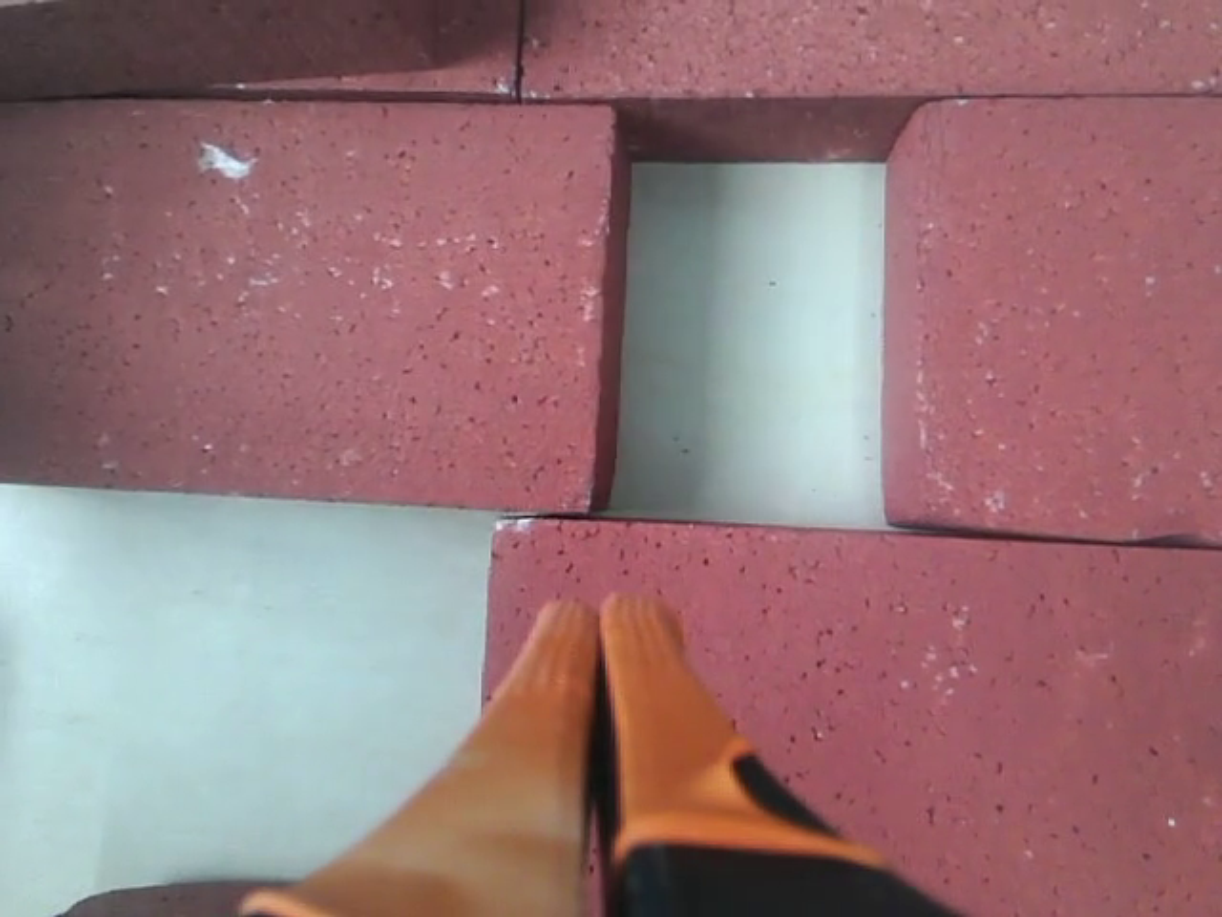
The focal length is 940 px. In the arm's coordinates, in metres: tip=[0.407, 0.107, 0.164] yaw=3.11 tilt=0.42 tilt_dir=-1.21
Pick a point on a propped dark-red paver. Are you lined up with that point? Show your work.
Propped dark-red paver: pixel (995, 707)
Spot straight below the gripper: (680, 553)
Offset right in the picture ≈ 0.080 m
Offset up in the picture ≈ -0.036 m
Picture right, in the arm's axes = (cos(yaw), sin(yaw)) = (cos(3.11), sin(3.11)) = (-1.000, 0.032)
Picture up, in the arm's axes = (-sin(yaw), cos(yaw)) = (-0.032, -1.000)
Move = offset right × picture right + offset up × picture up = 0.080 × (-1.000, 0.032) + (-0.036) × (-0.032, -1.000) = (-0.079, 0.039) m
Target = tip + move = (0.407, 0.107) + (-0.079, 0.039) = (0.328, 0.146) m
Length of the move = √((-0.079)² + 0.039²) = 0.088 m
Lined up (within 0.02 m)? 0.088 ≥ 0.02, so no
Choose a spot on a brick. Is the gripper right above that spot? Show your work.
Brick: pixel (346, 300)
Spot straight below the gripper: (680, 553)
Offset right in the picture ≈ -0.098 m
Offset up in the picture ≈ 0.069 m
Picture right, in the arm's axes = (cos(yaw), sin(yaw)) = (cos(3.11), sin(3.11)) = (-1.000, 0.032)
Picture up, in the arm's axes = (-sin(yaw), cos(yaw)) = (-0.032, -1.000)
Move = offset right × picture right + offset up × picture up = -0.098 × (-1.000, 0.032) + 0.069 × (-0.032, -1.000) = (0.096, -0.072) m
Target = tip + move = (0.407, 0.107) + (0.096, -0.072) = (0.503, 0.035) m
Length of the move = √(0.096² + (-0.072)²) = 0.120 m
Lined up (within 0.02 m)? 0.120 ≥ 0.02, so no
